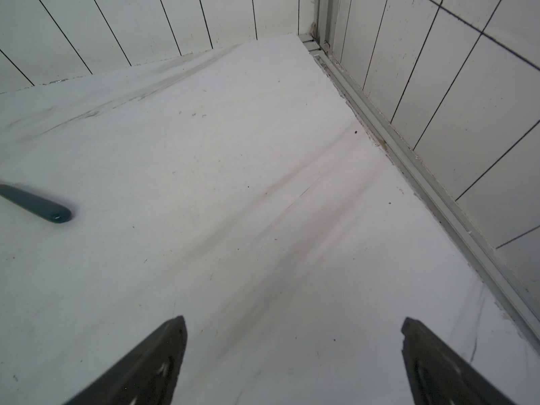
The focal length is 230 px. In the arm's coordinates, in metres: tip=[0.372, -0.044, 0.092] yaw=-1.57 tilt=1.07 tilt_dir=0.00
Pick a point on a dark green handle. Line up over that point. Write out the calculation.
Dark green handle: at (48, 210)
Going straight down, the gripper lands at: (296, 346)
Gap right in the picture: about -0.218 m
Gap up in the picture: about 0.093 m
Picture right, in the arm's axes = (cos(yaw), sin(yaw)) = (cos(-1.57), sin(-1.57)) = (0.001, -1.000)
Picture up, in the arm's axes = (-sin(yaw), cos(yaw)) = (1.000, 0.001)
Move = gap right * picture right + gap up * picture up = -0.218 * (0.001, -1.000) + 0.093 * (1.000, 0.001) = (0.093, 0.218) m
Target = tip + move = (0.372, -0.044) + (0.093, 0.218) = (0.465, 0.174) m
Length of the move = sqrt(0.093^2 + 0.218^2) = 0.237 m
Lined up before moving (within 0.02 m)? 0.237 >= 0.02, so no
